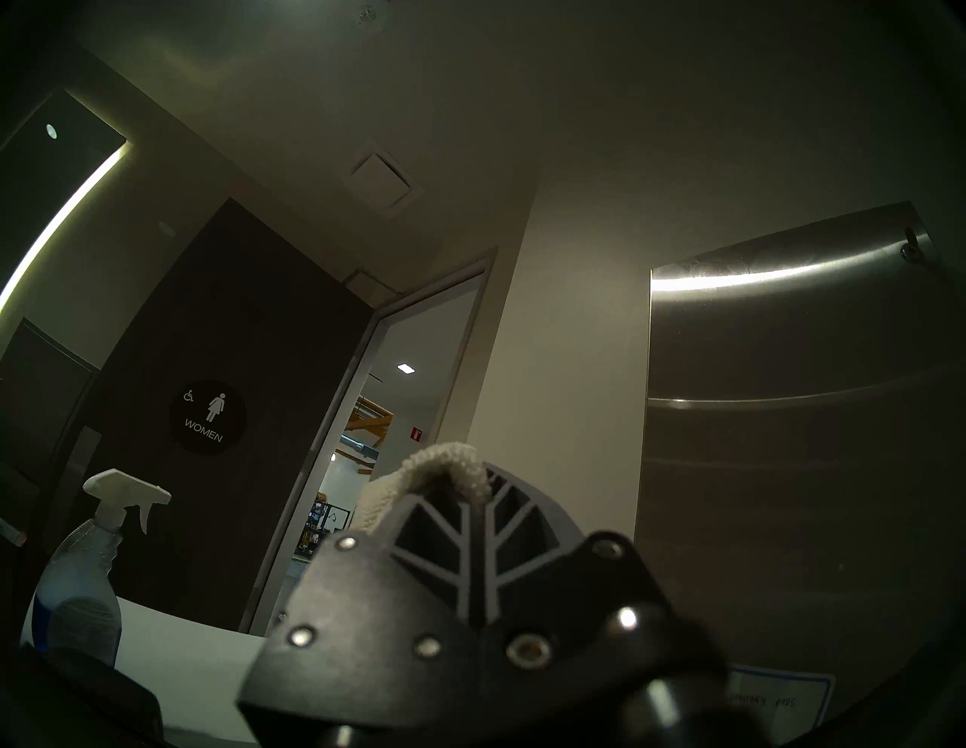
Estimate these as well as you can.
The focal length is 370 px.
After the wrist spins the camera 360 degrees about its viewing axis, where does the round sign appear, left or right?
Answer:
left
I want a half-size crop that includes the round sign. Which half do I discard, left or right?
Answer:
right
